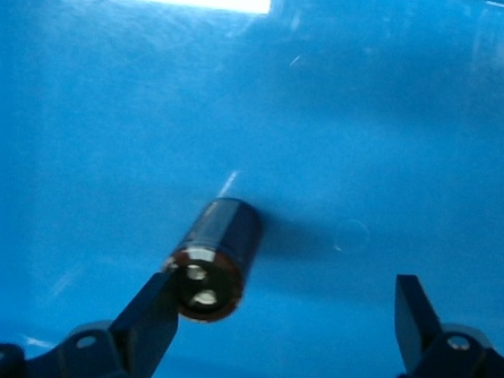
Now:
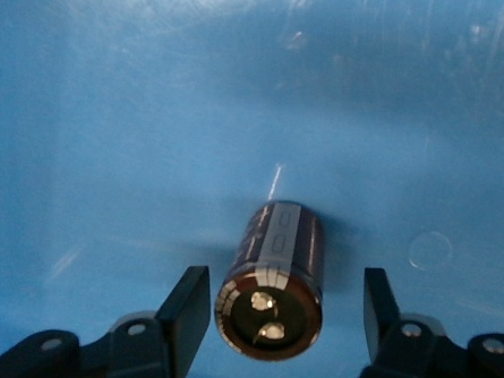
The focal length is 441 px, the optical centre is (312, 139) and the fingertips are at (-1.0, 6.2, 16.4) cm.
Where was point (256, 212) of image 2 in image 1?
[204, 207]
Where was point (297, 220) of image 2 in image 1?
[233, 212]
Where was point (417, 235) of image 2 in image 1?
[339, 223]
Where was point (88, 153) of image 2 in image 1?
[65, 166]
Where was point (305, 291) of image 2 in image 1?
[229, 264]
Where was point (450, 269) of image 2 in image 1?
[368, 252]
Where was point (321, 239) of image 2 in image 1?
[257, 228]
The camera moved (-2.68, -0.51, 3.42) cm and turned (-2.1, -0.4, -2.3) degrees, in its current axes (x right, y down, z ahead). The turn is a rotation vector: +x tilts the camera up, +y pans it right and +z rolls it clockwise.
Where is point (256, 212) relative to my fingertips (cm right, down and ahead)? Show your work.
In image 1: (204, 207)
Lens distortion: small
Without the rotation = (204, 207) rotated by (2.1, 0.4, 2.3) degrees = (205, 186)
Disparity in x = 205 - 256 = -51 px
Pixels from centre = 205 - 312 = -107 px
Depth = (focal length * move right - pixels from centre * move ahead) / disparity = (441 * (-2.68) - (-107) * 3.42) / (-51) = (-1181.88 - (-365.94)) / (-51) = -815.94 / (-51) = 16.0 cm
Right of the camera = (x - centre x) * depth / focal length = (256 - 312) * 16.0 / 441 = -2.0 cm
Down from the camera = (y - centre y) * depth / focal length = (212 - 139) * 16.0 / 441 = 2.6 cm
From the fingertips = (right, down, depth) - fingertips = (-2.0, 2.6, 16.0) - (-1.0, 6.2, 16.4) = (-1.0, -3.6, -0.4) cm
Would closing now pinch that exact spot? no
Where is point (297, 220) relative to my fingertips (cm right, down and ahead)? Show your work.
In image 1: (233, 212)
Lens distortion: small
Without the rotation = (233, 212) rotated by (2.1, 0.4, 2.3) degrees = (234, 192)
Disparity in x = 234 - 297 = -63 px
Pixels from centre = 234 - 312 = -78 px
Depth = (focal length * move right - pixels from centre * move ahead) / disparity = (441 * (-2.68) - (-78) * 3.42) / (-63) = (-1181.88 - (-266.76)) / (-63) = -915.12 / (-63) = 14.5 cm
Right of the camera = (x - centre x) * depth / focal length = (297 - 312) * 14.5 / 441 = -0.5 cm
Down from the camera = (y - centre y) * depth / focal length = (220 - 139) * 14.5 / 441 = 2.7 cm
From the fingertips = (right, down, depth) - fingertips = (-0.5, 2.7, 14.5) - (-1.0, 6.2, 16.4) = (0.5, -3.5, -1.9) cm
Would closing now pinch that exact spot? no
